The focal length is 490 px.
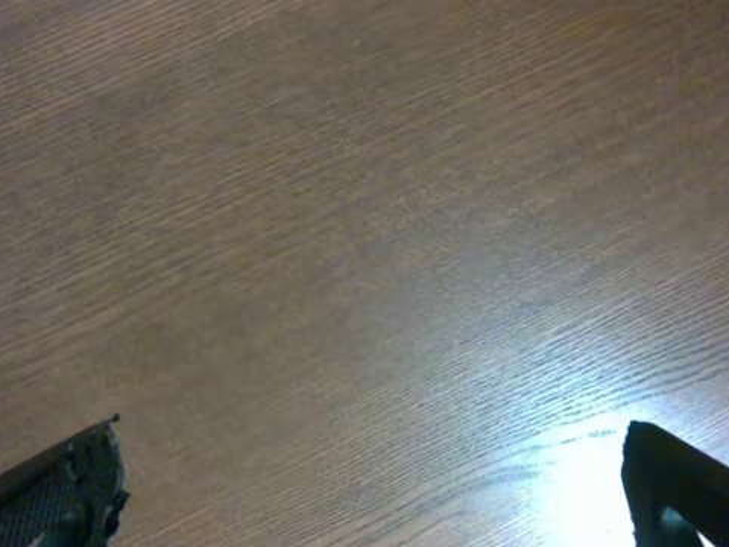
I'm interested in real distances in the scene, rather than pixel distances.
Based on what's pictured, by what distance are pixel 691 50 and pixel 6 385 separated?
0.395 metres

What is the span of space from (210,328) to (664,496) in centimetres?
20.6

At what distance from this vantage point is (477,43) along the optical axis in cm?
25.3

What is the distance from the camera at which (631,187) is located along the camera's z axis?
0.884ft

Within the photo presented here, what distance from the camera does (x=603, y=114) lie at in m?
0.264

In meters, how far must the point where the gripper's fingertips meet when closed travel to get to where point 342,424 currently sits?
0.169

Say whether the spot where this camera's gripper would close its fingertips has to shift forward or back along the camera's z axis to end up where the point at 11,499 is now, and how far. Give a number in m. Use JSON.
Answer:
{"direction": "back", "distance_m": 0.029}

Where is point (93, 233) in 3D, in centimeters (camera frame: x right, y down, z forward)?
(-13.1, -1.9, 23.4)

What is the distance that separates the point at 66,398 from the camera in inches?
9.36

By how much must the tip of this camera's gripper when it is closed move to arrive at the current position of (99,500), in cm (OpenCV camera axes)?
(-4.6, 0.6, -0.8)

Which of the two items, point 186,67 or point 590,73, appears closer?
point 186,67

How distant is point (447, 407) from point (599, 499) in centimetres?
10.7

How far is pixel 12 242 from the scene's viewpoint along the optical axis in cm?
23.0

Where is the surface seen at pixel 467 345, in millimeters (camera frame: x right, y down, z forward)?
(54, 38, 263)

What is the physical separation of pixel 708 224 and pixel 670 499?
9.91 inches

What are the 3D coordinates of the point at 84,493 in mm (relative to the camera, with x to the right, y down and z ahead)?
(-47, 37, 82)

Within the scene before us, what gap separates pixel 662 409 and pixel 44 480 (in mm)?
306

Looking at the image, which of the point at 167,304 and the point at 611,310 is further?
the point at 611,310

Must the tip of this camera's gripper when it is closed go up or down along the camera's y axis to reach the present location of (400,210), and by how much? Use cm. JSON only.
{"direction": "up", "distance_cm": 6.7}

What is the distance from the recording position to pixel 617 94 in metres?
0.265

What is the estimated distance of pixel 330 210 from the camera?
0.249m

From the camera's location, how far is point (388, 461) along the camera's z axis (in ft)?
0.859

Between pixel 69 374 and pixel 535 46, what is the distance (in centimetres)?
28.8

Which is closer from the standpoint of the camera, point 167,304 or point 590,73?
point 167,304

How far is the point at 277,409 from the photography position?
252 millimetres
